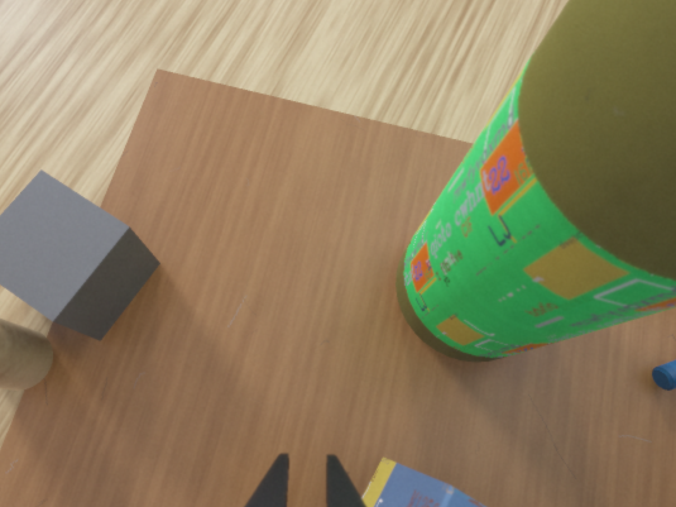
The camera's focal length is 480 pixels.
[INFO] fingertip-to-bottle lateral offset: Right 0.04 m
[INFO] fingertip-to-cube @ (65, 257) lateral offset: Left 0.08 m
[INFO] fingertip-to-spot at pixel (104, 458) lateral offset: Left 0.07 m
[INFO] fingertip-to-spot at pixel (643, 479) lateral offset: Right 0.12 m
